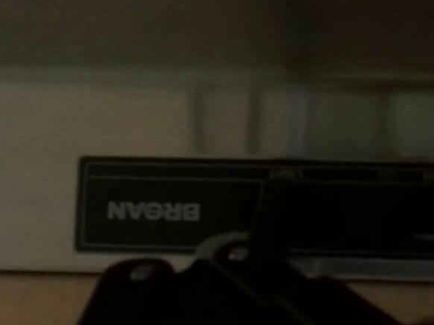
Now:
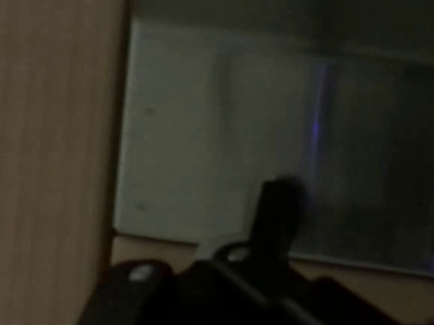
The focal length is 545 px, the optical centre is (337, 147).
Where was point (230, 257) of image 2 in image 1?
on the gripper
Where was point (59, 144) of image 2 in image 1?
out of view
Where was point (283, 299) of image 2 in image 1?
on the gripper
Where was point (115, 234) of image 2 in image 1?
out of view
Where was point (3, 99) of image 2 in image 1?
out of view
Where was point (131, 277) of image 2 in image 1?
on the gripper
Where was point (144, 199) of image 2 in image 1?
out of view
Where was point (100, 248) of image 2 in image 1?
out of view
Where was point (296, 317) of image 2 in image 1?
on the gripper
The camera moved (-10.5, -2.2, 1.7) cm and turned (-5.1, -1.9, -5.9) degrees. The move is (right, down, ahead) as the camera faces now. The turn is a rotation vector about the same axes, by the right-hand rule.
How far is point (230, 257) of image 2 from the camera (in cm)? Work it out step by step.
In image 1: it moves with the camera, so can't triangulate
Estimated depth: about 11.3 cm
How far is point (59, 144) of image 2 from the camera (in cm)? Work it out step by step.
In image 1: out of view, so can't triangulate
Estimated depth: about 16.5 cm
